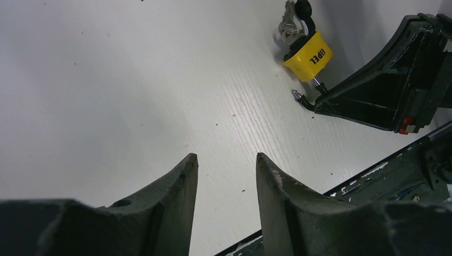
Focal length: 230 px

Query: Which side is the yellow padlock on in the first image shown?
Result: right
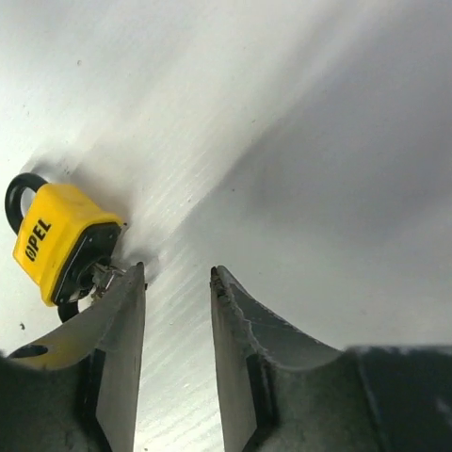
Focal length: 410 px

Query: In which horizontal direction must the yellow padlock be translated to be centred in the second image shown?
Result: right
